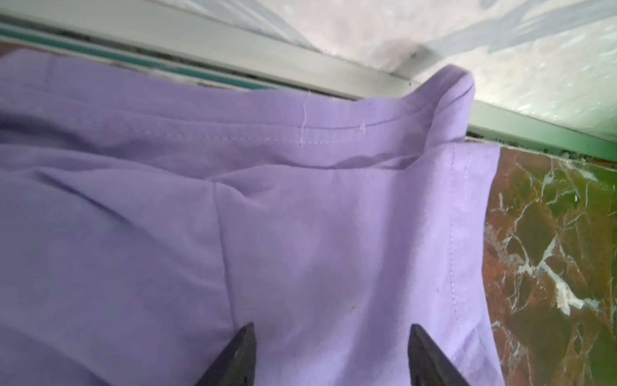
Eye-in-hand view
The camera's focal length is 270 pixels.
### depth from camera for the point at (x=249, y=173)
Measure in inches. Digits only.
4.6

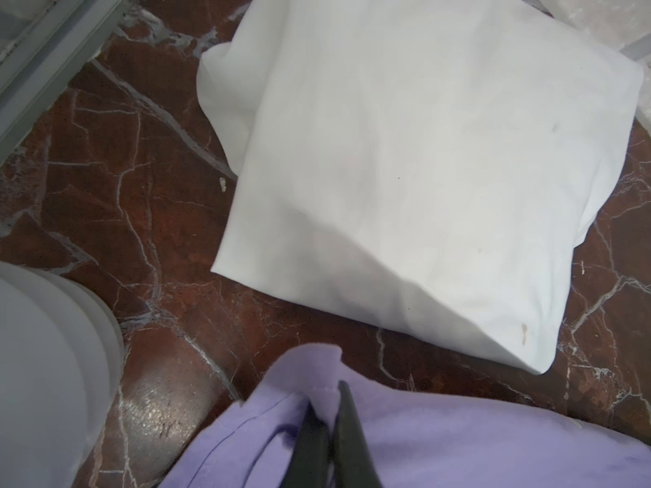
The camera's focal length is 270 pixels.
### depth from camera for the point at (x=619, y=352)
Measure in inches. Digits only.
10.4

